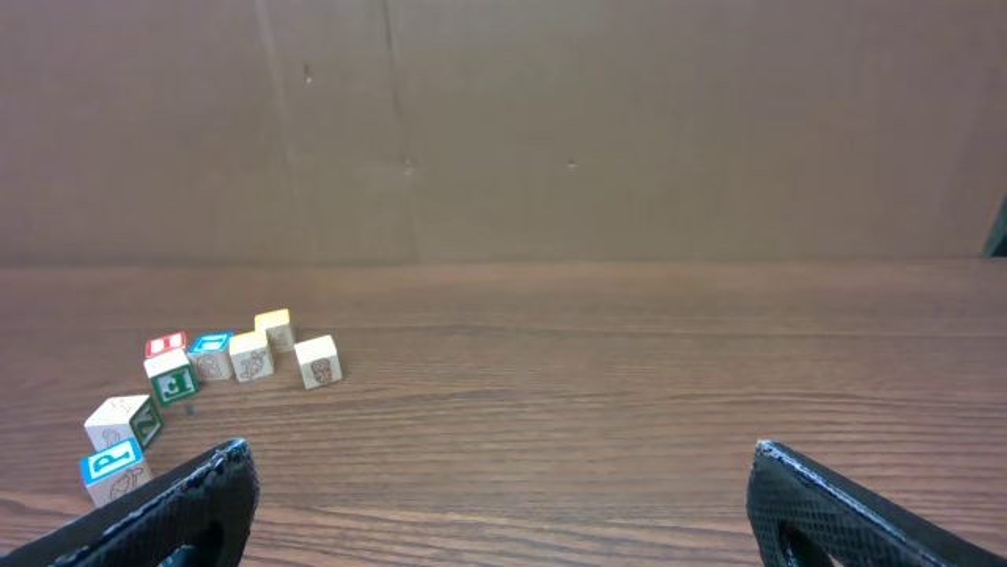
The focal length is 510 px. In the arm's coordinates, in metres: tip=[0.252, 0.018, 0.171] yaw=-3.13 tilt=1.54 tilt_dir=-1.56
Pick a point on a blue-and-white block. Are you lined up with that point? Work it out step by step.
Blue-and-white block: at (115, 466)
Where the gripper would land if it went straight down: below the picture
Offset right in the picture ≈ -0.247 m
Offset up in the picture ≈ 0.159 m
Picture right, in the arm's axes = (cos(yaw), sin(yaw)) = (cos(-3.13), sin(-3.13)) = (-1.000, -0.012)
Picture up, in the arm's axes = (-sin(yaw), cos(yaw)) = (0.012, -1.000)
Move = offset right * picture right + offset up * picture up = -0.247 * (-1.000, -0.012) + 0.159 * (0.012, -1.000) = (0.249, -0.156) m
New position = tip + move = (0.252, 0.018) + (0.249, -0.156) = (0.501, -0.138) m
Distance to move = sqrt(0.249^2 + (-0.156)^2) = 0.294 m
Lined up (within 0.02 m)? 0.294 >= 0.02, so no
